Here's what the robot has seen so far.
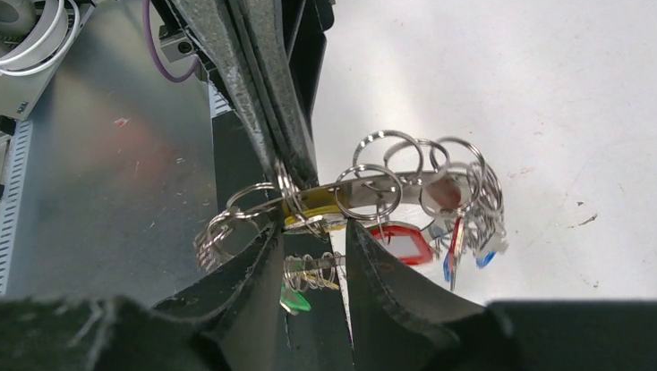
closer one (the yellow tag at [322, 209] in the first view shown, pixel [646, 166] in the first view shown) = The yellow tag at [322, 209] in the first view shown
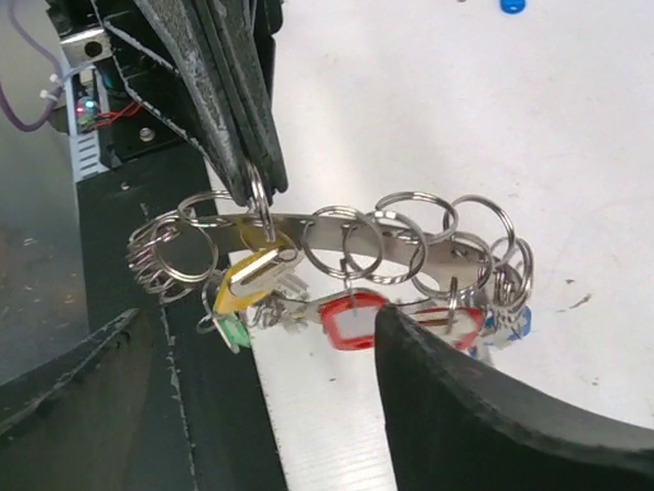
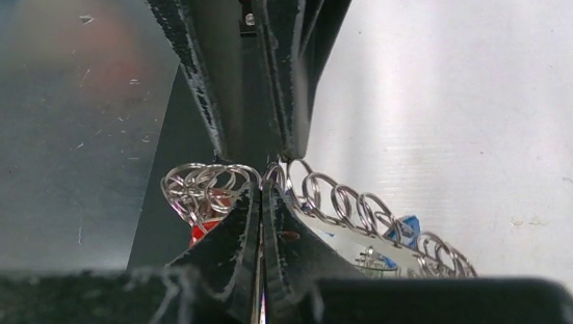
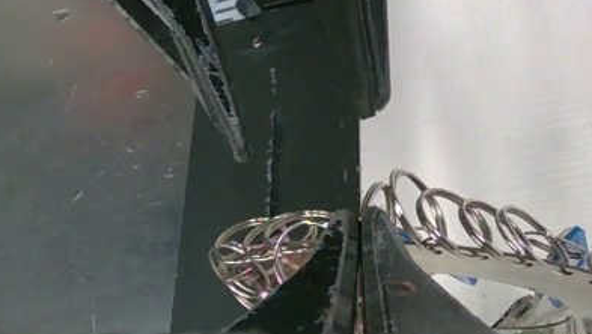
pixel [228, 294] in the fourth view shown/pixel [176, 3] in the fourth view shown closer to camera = Pixel [176, 3] in the fourth view shown
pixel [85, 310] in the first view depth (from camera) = 32 mm
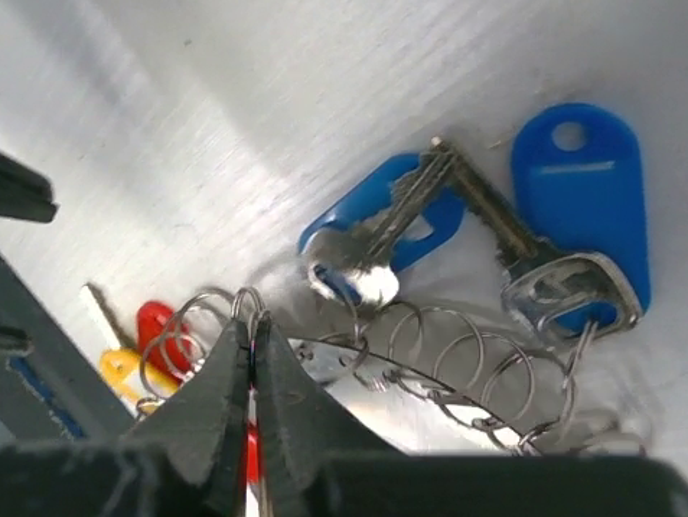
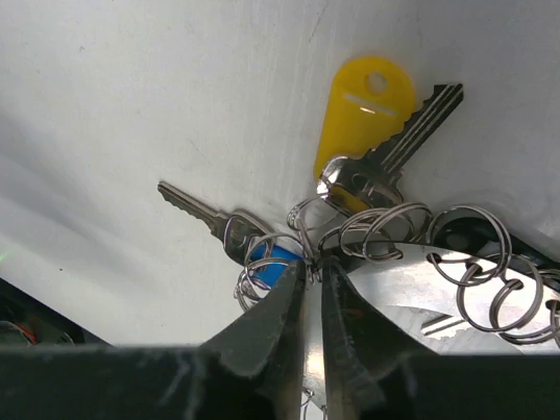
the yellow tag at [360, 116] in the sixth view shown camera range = 115 mm
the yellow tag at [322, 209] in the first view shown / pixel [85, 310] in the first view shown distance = 100 mm
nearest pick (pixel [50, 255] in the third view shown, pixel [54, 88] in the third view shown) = Pixel [50, 255] in the third view shown
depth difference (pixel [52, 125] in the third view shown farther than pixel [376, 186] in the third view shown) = 117 mm
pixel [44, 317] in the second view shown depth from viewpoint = 444 mm
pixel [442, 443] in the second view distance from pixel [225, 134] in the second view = 87 mm
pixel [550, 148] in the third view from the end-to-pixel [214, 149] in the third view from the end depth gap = 106 mm
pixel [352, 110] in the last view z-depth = 116 mm
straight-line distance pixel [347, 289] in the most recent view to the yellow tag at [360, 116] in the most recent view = 44 mm
